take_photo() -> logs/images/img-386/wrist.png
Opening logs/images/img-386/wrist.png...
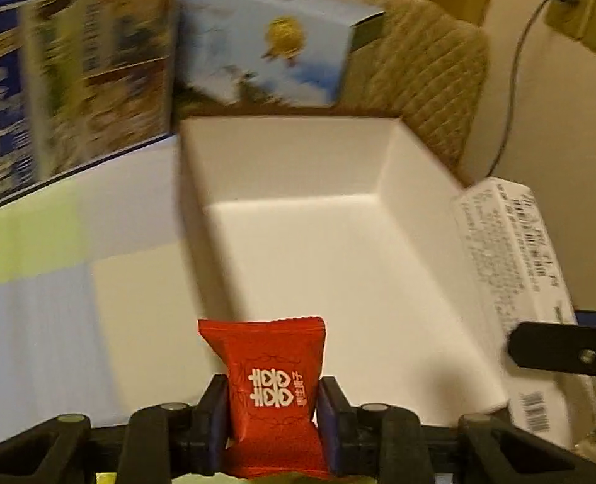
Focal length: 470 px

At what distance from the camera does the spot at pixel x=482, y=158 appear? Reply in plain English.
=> Maybe 0.915 m.
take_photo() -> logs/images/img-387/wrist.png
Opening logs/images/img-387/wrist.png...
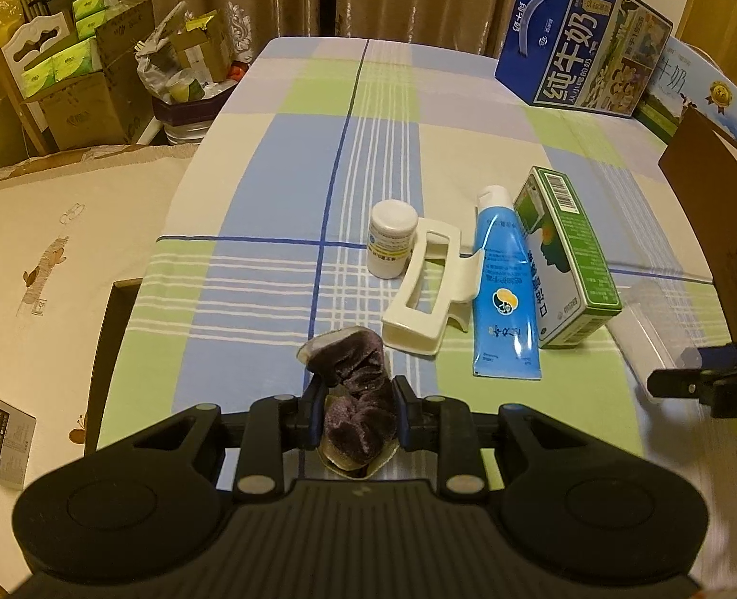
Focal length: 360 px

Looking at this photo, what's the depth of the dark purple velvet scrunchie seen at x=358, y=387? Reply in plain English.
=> 0.136 m.
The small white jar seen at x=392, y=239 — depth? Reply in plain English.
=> 0.201 m or so.
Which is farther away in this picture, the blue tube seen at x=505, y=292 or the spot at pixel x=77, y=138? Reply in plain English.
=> The spot at pixel x=77, y=138 is deeper.
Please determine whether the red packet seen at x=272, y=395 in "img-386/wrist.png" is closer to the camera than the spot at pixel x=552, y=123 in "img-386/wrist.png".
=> Yes.
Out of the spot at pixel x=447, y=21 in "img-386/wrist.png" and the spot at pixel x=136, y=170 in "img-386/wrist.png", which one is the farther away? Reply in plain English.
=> The spot at pixel x=447, y=21 in "img-386/wrist.png" is deeper.
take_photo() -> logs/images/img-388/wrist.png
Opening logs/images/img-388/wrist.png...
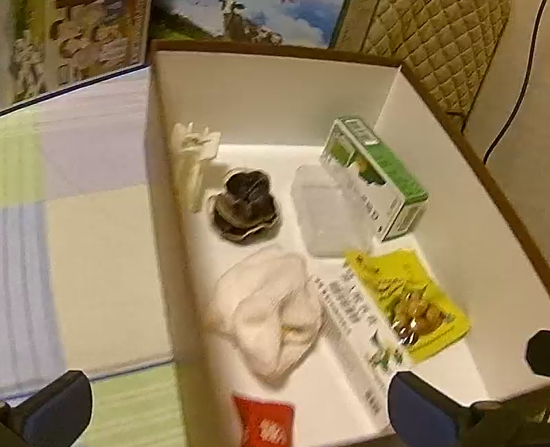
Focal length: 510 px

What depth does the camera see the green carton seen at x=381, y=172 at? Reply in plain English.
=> Somewhere near 0.447 m.
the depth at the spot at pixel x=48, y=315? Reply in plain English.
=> I'd say 0.339 m.
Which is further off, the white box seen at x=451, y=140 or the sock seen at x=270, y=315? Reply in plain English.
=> The white box is deeper.
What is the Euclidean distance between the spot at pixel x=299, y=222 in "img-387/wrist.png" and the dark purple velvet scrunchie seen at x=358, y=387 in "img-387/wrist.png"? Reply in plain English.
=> About 0.151 m.
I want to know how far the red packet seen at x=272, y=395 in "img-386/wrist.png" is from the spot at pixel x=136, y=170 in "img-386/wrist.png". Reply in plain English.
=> Roughly 0.453 m.
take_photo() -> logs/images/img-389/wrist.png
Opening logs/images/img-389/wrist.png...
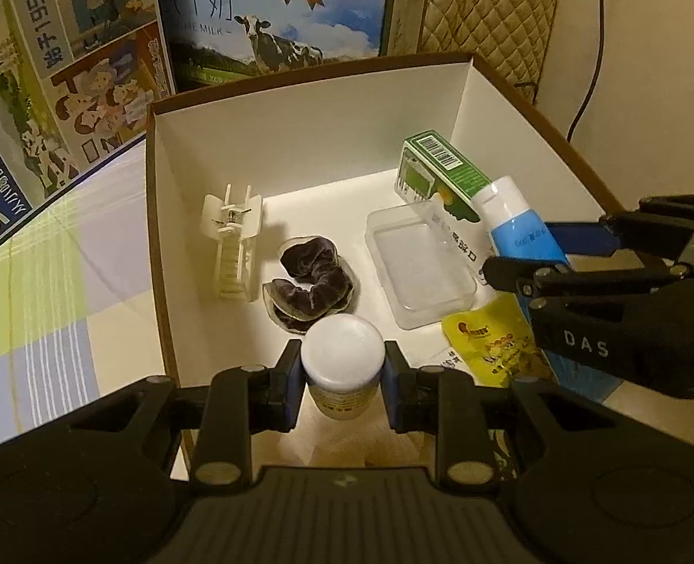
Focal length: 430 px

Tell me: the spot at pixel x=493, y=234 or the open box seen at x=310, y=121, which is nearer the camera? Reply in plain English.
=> The closer one is the spot at pixel x=493, y=234.
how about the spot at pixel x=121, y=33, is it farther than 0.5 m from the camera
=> No.
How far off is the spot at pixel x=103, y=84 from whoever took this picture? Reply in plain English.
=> 0.306 m, roughly.
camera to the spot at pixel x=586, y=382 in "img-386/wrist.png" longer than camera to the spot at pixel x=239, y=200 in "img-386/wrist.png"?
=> No.
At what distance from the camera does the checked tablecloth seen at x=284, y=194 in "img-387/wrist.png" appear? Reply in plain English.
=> Roughly 0.263 m from the viewpoint.
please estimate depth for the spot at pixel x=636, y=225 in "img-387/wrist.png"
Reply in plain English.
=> 0.294 m, roughly.
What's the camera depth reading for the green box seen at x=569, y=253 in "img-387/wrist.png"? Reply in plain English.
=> 0.184 m.
